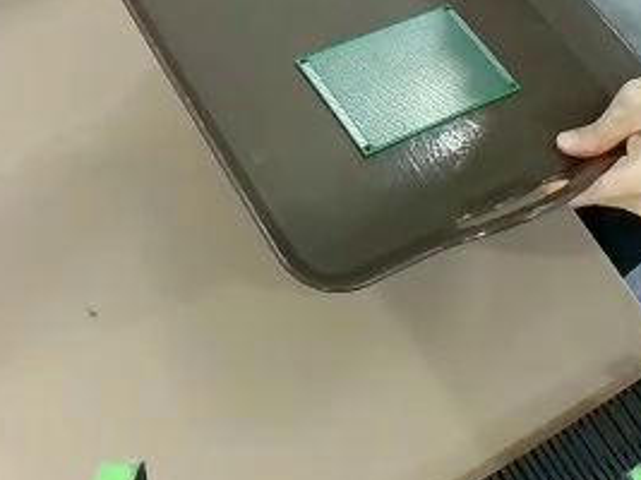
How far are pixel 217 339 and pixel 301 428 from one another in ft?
0.317

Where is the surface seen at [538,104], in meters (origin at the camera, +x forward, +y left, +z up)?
(0.576, -0.149, 0.093)

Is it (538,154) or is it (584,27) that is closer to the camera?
(538,154)

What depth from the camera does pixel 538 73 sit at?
0.589 meters

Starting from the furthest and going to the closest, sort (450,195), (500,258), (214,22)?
(500,258) → (214,22) → (450,195)

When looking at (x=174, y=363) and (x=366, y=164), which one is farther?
(x=174, y=363)

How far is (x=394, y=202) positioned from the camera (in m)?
0.521

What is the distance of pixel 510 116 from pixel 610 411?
9.94 inches

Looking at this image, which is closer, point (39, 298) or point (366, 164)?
point (366, 164)

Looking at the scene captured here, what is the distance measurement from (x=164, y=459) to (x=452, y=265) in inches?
11.11

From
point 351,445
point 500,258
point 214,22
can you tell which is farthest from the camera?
point 500,258

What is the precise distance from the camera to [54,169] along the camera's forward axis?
0.736m

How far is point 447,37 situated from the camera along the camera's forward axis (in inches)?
23.25

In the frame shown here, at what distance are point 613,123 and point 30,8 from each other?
0.585m

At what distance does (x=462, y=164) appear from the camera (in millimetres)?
542

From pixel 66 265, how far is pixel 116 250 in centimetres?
4.4

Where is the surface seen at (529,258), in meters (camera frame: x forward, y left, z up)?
(0.723, -0.177, -0.015)

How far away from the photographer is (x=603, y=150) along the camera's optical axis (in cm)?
53.1

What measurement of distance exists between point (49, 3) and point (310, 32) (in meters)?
0.377

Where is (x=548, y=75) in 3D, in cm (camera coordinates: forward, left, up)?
(59.0, -16.0, 11.6)

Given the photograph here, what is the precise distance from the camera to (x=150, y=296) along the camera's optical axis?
688mm

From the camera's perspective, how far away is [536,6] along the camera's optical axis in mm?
621

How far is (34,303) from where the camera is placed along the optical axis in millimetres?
678
